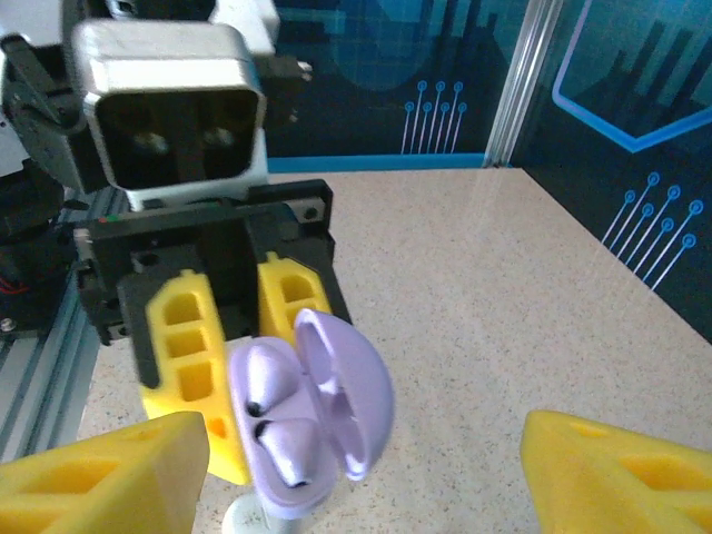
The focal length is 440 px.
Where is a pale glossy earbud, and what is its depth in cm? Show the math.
Position in the image: (290, 439)
Edge pixels: (286, 421), (292, 486)
Size in pixels = sqrt((292 - 286)^2 + (486 - 421)^2) = 65 px
True size ≈ 1.5 cm
Distance from the camera = focal length * true size / size in pixels = 440 * 1.5 / 65 = 10.2 cm
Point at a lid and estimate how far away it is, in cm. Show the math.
Position in the image: (347, 369)
Edge pixels: (325, 314), (377, 460)
Size in pixels = sqrt((377 - 325)^2 + (460 - 314)^2) = 155 px
True size ≈ 4.0 cm
Distance from the camera = focal length * true size / size in pixels = 440 * 4.0 / 155 = 11.4 cm
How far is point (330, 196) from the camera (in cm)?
18.7
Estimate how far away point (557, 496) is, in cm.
7.8
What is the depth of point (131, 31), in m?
0.105
